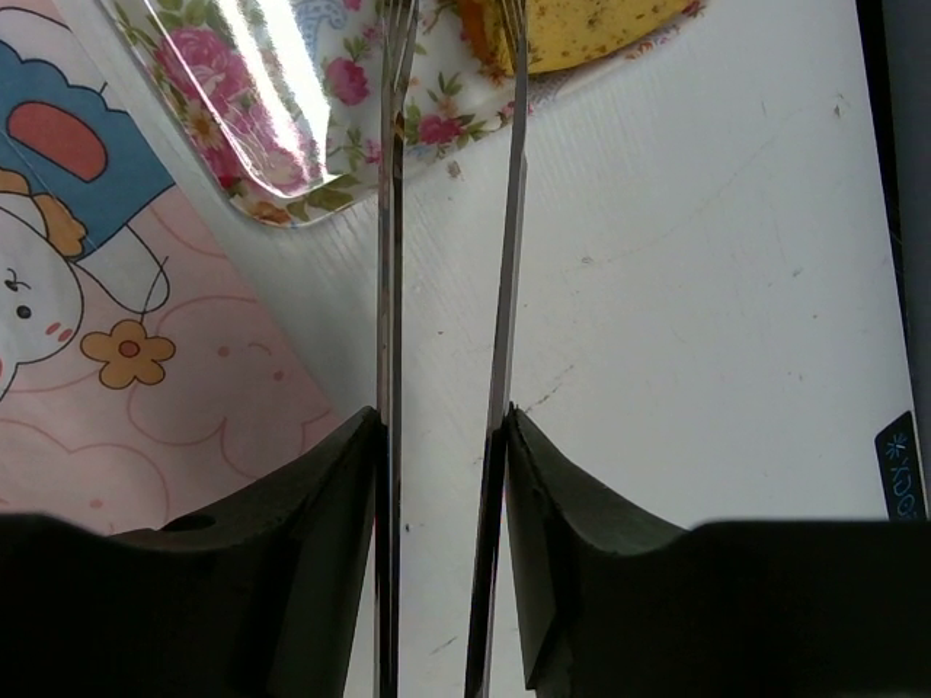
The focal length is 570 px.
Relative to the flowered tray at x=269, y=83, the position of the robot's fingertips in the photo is lower.
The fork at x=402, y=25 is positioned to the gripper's left.
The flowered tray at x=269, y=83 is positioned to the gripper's left.
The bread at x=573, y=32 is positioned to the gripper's right.
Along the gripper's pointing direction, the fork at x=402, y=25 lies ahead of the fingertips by 0.137m.
